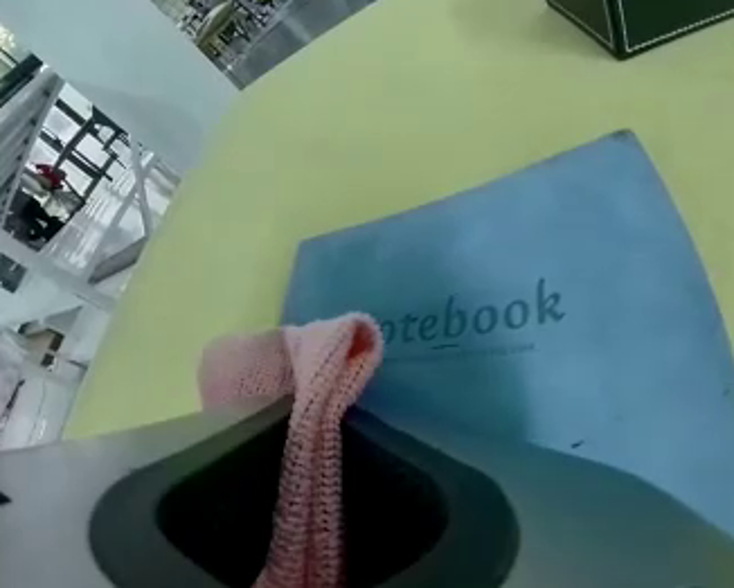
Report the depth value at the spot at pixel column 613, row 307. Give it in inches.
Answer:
approximately 3.4 inches
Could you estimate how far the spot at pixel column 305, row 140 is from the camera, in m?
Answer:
approximately 0.243 metres
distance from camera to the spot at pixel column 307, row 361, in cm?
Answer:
approximately 10.5 centimetres
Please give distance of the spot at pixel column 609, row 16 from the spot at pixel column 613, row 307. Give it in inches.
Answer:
approximately 5.1 inches
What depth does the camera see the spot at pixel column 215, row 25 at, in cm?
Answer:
approximately 102.8 centimetres
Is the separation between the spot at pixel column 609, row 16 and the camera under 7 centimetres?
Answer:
no
